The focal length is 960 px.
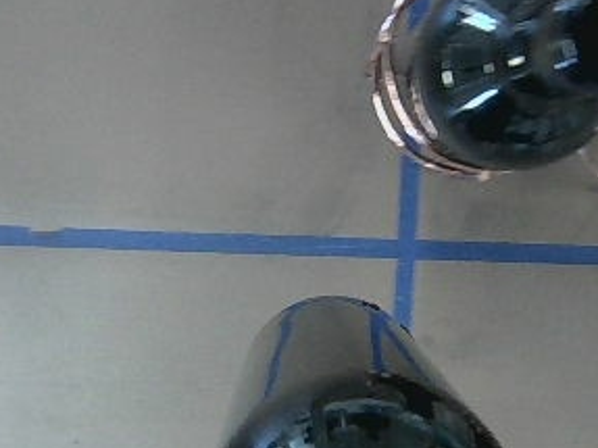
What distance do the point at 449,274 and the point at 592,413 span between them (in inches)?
4.17

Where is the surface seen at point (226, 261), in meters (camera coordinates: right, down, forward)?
(-0.037, 0.019, 0.490)

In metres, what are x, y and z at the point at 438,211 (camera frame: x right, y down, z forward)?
(0.070, -0.006, 0.487)

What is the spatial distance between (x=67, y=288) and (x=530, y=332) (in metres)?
0.24

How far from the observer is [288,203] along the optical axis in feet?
1.60

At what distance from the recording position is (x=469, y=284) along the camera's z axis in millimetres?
489

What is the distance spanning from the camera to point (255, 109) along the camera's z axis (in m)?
0.49

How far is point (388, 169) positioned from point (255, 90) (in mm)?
77

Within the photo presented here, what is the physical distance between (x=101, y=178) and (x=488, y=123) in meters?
0.24

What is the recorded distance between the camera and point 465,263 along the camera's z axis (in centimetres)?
48.8

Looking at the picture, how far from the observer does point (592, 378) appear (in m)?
0.49

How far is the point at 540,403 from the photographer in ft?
1.61

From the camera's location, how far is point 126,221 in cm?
49.0

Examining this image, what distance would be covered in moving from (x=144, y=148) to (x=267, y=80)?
7.0 cm

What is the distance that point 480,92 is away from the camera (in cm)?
30.7

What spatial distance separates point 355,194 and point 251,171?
0.175ft

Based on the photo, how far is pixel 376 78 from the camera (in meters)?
0.46

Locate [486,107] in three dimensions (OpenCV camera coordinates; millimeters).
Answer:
(59, -37, 309)
